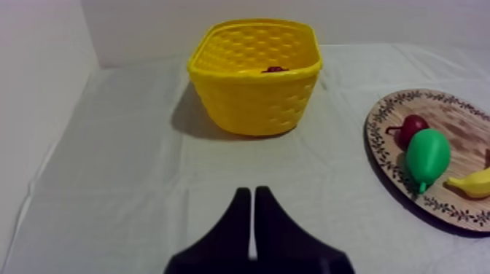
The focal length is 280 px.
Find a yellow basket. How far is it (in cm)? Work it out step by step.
Pixel: (254, 100)
Endpoints: (190, 77), (316, 77)
Size in pixels = 316 - 190 = 126 px
Real size ≈ 17.1 cm
Distance = focal length · real size / size in pixels = 280 · 17.1 / 126 = 38.0 cm
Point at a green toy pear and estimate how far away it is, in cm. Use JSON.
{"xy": [427, 158], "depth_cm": 29.9}
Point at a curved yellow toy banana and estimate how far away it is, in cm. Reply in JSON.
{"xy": [473, 184], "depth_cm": 28.5}
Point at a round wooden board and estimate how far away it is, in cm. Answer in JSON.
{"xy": [451, 116], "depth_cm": 42.8}
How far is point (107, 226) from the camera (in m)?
0.320
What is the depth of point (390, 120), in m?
0.427
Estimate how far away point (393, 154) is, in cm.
36.7
